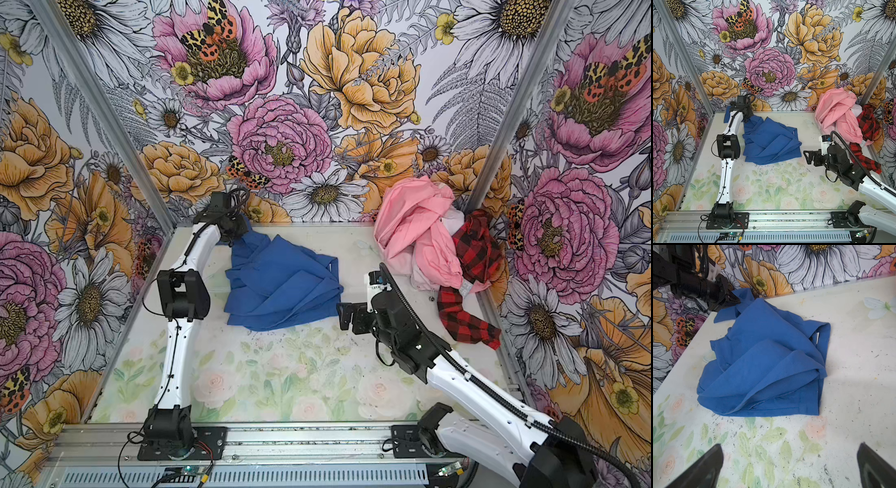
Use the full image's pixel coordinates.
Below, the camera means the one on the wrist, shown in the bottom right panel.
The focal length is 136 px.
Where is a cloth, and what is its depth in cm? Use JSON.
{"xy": [763, 362], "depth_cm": 28.8}
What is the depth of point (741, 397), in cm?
35.7
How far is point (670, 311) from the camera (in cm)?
61.3
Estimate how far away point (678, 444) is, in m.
0.38
